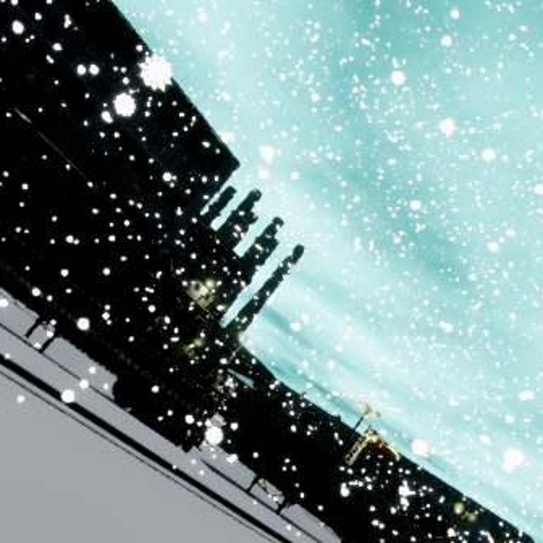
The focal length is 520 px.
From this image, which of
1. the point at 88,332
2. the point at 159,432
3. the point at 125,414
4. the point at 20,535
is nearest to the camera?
the point at 20,535

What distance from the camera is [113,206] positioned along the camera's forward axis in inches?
1150

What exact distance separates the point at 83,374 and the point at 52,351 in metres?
1.45

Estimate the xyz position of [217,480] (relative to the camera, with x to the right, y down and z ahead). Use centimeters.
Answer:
(-189, 704, 1674)

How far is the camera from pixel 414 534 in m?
28.2

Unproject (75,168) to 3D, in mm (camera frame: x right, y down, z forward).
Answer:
(-10822, -5530, 27549)

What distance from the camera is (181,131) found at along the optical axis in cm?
3240

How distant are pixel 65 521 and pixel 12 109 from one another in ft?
80.5

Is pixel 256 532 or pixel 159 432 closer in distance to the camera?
pixel 256 532

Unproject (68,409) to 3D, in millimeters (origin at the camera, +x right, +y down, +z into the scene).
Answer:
(-4679, 3169, 11158)

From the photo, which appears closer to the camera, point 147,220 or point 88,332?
point 88,332

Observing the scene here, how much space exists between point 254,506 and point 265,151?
16.3 meters

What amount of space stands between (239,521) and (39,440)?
8500mm

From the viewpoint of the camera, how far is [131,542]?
721cm

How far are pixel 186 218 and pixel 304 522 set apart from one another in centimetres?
1997

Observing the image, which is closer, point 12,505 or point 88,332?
point 12,505

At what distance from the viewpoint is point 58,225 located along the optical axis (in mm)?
24184

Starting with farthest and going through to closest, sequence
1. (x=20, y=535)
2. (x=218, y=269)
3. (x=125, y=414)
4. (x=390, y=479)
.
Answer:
(x=390, y=479), (x=218, y=269), (x=125, y=414), (x=20, y=535)

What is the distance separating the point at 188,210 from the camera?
1319 inches

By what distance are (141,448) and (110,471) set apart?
10.4 ft

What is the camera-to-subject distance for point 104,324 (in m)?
26.5

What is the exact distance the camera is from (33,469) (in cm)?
687

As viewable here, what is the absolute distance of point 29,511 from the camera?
5.71m
